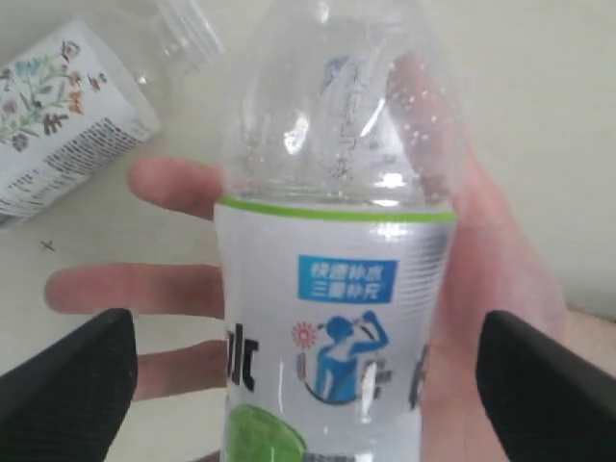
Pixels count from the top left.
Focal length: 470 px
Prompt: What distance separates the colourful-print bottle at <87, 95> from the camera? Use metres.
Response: about 0.242 m

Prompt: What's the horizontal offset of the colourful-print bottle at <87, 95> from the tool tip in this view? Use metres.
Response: 0.111 m left

